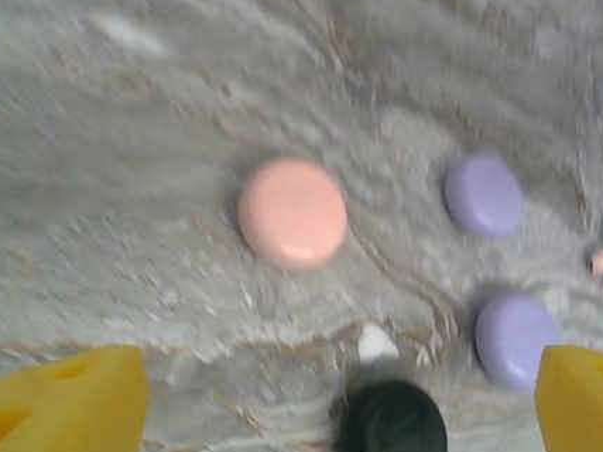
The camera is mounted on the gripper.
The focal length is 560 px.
Prompt: I want to know how far the black round disc at (x=396, y=439) is from the camera. [cm]
Response: 22 cm

Prompt: Determine whether the pink disc at (x=293, y=212) is wider than 2 cm. Yes or no?
Response: Yes

Prompt: Please tell me the depth of the pink disc at (x=293, y=212) as seen from the camera. [cm]
Response: 24 cm

